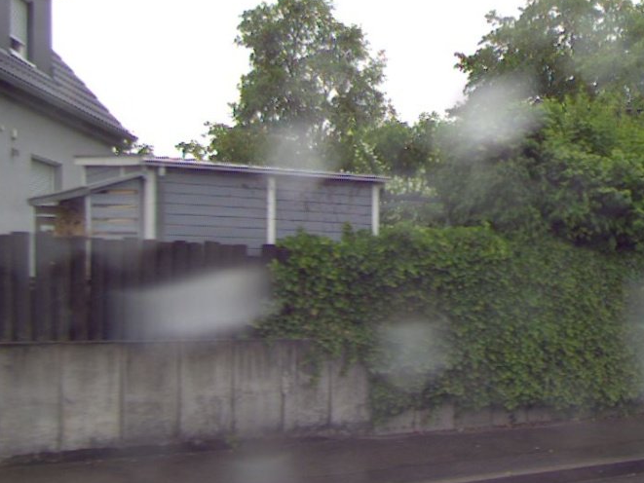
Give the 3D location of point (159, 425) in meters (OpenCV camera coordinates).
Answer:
(-1.36, 1.50, 8.20)

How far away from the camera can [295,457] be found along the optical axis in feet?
28.8

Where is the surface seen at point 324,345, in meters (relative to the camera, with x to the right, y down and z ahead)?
(0.04, 0.94, 9.03)

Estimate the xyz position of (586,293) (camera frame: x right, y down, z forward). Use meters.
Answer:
(2.95, 0.56, 10.48)

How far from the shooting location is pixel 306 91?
34.1 metres

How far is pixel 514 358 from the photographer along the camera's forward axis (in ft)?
32.6

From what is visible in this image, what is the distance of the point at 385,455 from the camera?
361 inches

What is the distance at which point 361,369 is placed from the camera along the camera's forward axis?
9243 millimetres

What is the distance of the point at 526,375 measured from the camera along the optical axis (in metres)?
9.96

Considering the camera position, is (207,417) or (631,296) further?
(631,296)

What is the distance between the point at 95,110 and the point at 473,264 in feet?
32.9

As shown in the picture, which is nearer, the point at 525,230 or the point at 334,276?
the point at 334,276

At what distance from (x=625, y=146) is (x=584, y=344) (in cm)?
246

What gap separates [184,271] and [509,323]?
11.5 ft

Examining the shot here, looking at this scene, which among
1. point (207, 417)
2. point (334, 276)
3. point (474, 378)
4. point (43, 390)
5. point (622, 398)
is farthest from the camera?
point (622, 398)

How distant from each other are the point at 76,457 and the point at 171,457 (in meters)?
0.79

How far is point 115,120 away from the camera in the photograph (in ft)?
61.6

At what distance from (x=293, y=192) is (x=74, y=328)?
2427 millimetres

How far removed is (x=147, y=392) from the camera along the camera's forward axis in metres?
8.17

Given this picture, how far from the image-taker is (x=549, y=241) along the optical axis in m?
10.3

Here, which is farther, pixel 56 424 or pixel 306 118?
pixel 306 118

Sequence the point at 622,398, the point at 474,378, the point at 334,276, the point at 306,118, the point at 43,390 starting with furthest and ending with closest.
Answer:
the point at 306,118
the point at 622,398
the point at 474,378
the point at 334,276
the point at 43,390

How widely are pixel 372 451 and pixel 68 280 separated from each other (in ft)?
10.7
